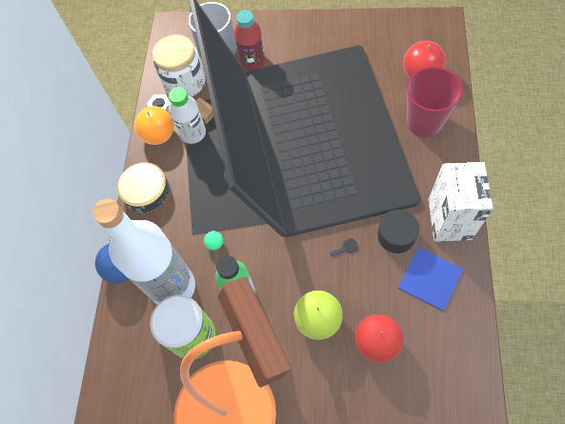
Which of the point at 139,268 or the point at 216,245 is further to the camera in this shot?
the point at 216,245

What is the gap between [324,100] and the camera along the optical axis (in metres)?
1.006

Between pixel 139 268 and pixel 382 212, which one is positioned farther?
pixel 382 212

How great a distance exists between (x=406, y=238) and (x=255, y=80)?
0.420 meters

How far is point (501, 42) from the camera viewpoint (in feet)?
6.582

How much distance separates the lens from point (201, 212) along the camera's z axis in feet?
3.096

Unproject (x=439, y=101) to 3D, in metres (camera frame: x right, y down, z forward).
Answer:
(0.276, -0.194, 0.964)

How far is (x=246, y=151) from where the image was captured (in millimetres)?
838

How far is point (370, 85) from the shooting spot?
101.4 centimetres

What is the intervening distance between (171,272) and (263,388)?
0.715ft

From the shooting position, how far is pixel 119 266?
706 millimetres

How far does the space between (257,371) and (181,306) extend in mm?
333

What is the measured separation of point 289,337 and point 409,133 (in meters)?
0.420

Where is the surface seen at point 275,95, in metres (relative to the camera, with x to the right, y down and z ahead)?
(-0.012, -0.217, 1.018)

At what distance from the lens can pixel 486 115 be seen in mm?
1884

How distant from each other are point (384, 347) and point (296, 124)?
42.8cm

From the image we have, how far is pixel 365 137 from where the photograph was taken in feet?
3.178

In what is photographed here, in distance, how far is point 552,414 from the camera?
1487mm

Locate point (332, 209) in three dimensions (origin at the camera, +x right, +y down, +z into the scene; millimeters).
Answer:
(83, -5, 916)

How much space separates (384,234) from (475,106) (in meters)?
1.224
